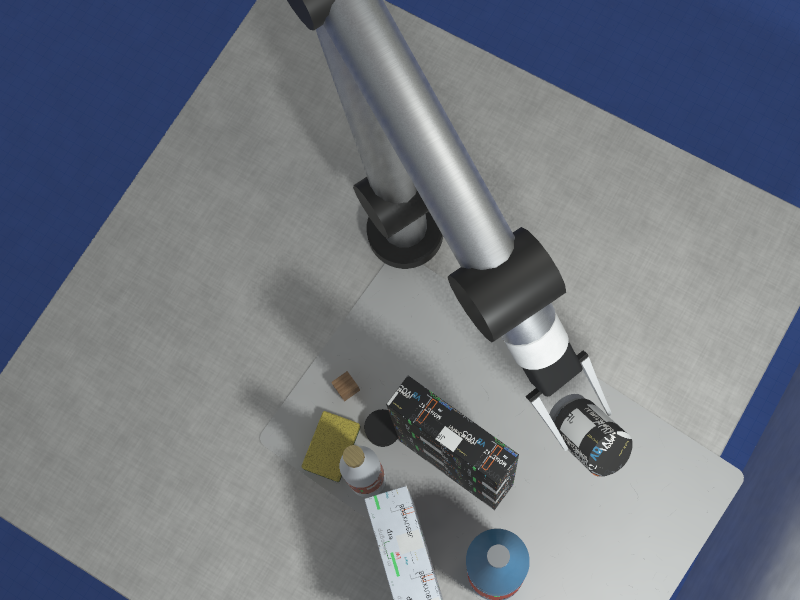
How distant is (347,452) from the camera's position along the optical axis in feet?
5.739

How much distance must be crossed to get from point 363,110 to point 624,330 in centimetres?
64.6

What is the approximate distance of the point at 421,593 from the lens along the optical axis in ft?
5.586

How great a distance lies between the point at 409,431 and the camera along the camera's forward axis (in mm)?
1786

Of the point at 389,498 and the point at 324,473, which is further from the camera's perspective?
the point at 324,473

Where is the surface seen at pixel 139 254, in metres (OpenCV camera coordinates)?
(-0.447, -0.078, 2.104)

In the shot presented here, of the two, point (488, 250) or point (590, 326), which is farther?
point (590, 326)

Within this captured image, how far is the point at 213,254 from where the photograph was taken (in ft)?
6.875

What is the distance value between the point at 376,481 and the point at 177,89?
55.66 inches

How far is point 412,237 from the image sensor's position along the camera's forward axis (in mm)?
2000

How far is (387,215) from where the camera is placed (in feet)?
6.093

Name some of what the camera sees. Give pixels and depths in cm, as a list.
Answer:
- cylinder [380,428]: 196.7 cm
- bottle [362,471]: 179.6 cm

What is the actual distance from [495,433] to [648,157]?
1.791 ft

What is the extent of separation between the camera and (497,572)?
164.2 centimetres

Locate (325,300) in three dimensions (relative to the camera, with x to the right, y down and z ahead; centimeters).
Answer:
(-12.5, 0.1, 206.0)

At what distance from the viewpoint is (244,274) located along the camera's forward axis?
2.082 metres

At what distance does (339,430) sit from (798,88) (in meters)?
1.507

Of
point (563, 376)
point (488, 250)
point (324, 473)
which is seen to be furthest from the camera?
point (324, 473)
